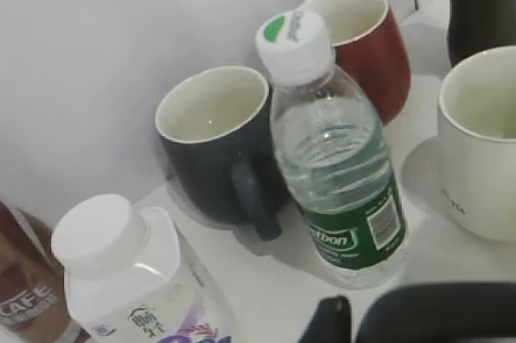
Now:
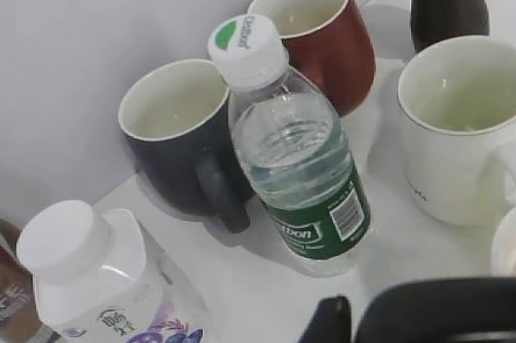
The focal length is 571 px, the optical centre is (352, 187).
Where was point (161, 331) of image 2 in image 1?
[190, 335]
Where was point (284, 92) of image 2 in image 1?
[328, 90]
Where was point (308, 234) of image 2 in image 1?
[343, 240]
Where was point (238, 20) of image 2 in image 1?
[286, 15]
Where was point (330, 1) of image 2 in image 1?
[369, 13]
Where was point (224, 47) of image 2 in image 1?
[272, 39]
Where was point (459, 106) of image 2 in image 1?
[500, 118]
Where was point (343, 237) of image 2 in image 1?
[378, 246]
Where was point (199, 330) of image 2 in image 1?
[228, 337]
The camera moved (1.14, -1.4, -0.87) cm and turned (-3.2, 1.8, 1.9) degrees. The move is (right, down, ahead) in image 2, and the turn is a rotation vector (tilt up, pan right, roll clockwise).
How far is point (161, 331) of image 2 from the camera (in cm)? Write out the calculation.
Match in image 1: (190, 335)
Lens distortion: small
With the camera's turn undone = (190, 335) rotated by (3.2, -1.8, -1.9) degrees = (177, 308)
Disparity in y = 308 - 331 = -23 px
Pixels from centre = 308 - 187 = 121 px
Depth = (focal length · move down - pixels from centre · move ahead) / disparity = (571 · (-1.4) - 121 · (-0.87)) / (-23) = (-799.4 - (-105.27)) / (-23) = -694.13 / (-23) = 30.2 cm
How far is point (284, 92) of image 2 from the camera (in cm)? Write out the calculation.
Match in image 1: (328, 90)
Lens distortion: small
With the camera's turn undone = (328, 90) rotated by (3.2, -1.8, -1.9) degrees = (306, 58)
Disparity in y = 58 - 92 = -34 px
Pixels from centre = 58 - 187 = -129 px
Depth = (focal length · move down - pixels from centre · move ahead) / disparity = (571 · (-1.4) - (-129) · (-0.87)) / (-34) = (-799.4 - 112.23) / (-34) = -911.63 / (-34) = 26.8 cm
